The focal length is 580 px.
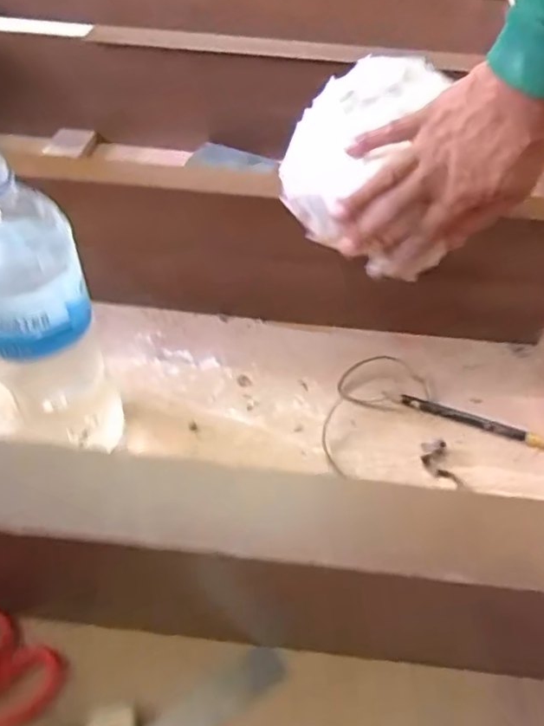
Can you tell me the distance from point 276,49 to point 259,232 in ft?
1.012

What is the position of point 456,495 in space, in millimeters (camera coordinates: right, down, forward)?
(96, 68, 307)

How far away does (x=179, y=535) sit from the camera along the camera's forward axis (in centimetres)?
29.2

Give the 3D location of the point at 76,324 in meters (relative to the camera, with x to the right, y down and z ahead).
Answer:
(-0.126, -0.026, 0.383)

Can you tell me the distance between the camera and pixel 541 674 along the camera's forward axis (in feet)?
1.283

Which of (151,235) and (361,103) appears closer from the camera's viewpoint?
(361,103)

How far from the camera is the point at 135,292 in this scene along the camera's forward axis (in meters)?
0.585

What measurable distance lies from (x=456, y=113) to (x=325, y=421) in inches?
10.71

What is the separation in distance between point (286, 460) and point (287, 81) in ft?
1.561

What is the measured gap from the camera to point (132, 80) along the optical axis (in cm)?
71.4

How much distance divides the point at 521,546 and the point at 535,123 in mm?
285

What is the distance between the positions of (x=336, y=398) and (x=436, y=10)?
2.285ft

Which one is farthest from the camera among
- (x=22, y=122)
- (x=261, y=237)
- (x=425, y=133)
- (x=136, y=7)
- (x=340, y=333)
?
(x=136, y=7)

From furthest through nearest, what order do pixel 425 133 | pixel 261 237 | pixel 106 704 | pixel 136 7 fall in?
pixel 136 7 → pixel 261 237 → pixel 425 133 → pixel 106 704

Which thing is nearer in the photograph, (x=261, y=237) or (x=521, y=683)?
(x=521, y=683)

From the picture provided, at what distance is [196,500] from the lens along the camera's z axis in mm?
303

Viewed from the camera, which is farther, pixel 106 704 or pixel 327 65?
pixel 327 65

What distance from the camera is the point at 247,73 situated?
0.699 meters

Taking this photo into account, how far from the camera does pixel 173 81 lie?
2.364 ft

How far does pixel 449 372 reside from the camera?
555 mm

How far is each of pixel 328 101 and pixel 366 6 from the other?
52.4 cm

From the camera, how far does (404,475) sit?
48.9cm

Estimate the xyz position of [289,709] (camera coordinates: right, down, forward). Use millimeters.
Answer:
(12, 215, 388)
